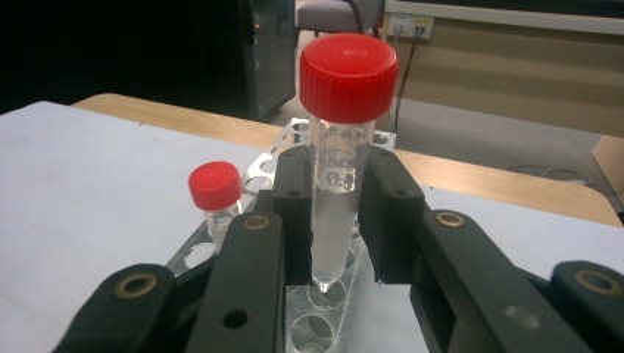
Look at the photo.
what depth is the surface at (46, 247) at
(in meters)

around 0.271m

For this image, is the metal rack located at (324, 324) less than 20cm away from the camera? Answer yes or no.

yes

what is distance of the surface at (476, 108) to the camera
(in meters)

around 1.377m

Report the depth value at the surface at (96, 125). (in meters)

around 0.449m

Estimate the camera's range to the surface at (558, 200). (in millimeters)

around 368mm

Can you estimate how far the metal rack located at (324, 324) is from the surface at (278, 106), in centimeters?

around 189.2cm

